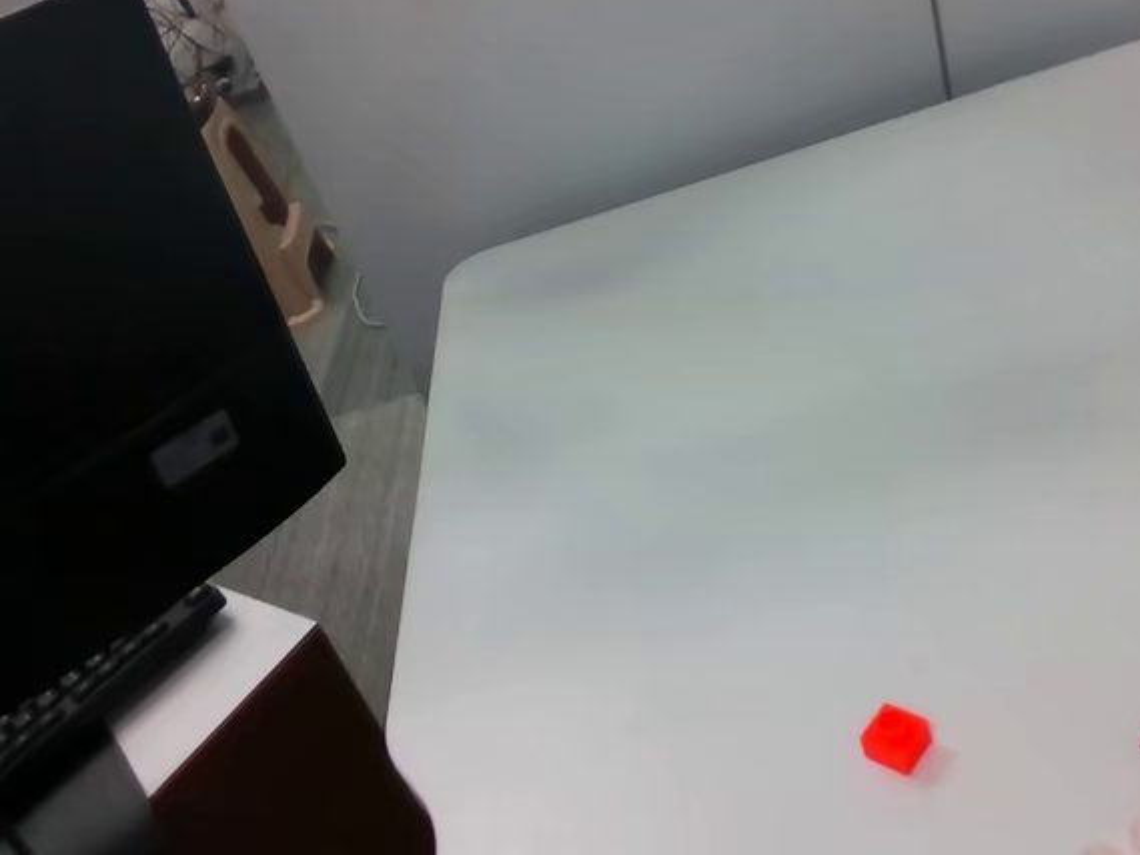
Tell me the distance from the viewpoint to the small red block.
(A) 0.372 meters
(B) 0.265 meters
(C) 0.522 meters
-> A
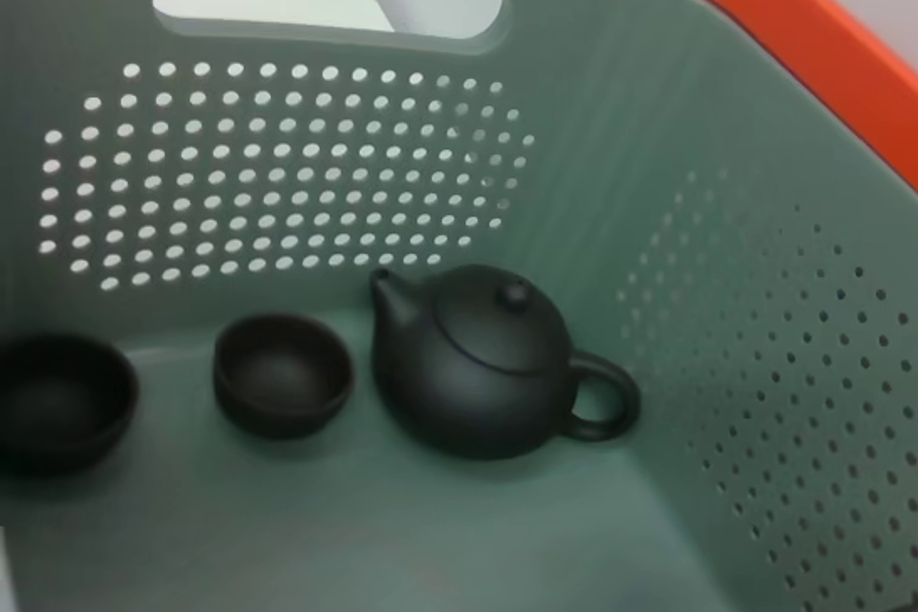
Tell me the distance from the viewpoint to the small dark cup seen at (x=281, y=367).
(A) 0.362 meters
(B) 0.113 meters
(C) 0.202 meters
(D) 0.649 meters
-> A
